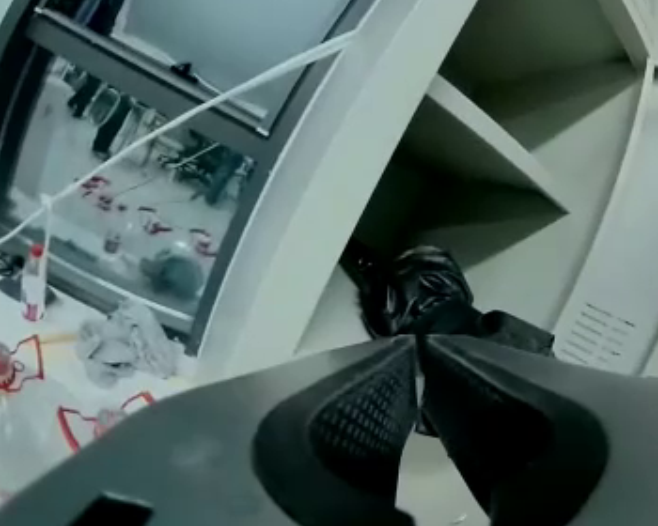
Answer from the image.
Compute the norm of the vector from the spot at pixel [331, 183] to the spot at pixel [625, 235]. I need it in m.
About 0.296 m, straight-line.

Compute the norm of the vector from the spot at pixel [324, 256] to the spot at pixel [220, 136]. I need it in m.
About 0.731 m, straight-line.

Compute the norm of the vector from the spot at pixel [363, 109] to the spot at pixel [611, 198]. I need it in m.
About 0.290 m, straight-line.

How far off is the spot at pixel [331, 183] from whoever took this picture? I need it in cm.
Approximately 12.8 cm.

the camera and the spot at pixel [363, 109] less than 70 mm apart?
No

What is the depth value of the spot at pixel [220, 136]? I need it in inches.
It's 28.5 in away.

